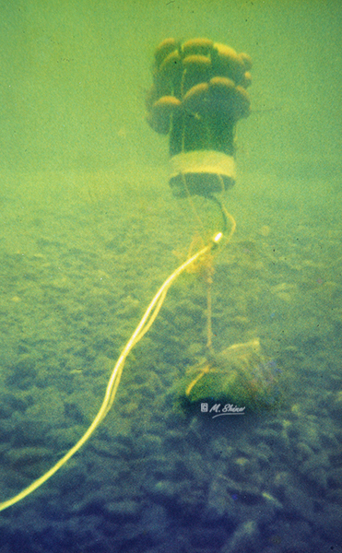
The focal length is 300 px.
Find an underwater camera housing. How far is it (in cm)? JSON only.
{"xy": [199, 111], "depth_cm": 114.0}
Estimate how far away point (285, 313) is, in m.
1.271
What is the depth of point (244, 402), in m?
0.871
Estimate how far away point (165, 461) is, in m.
0.787
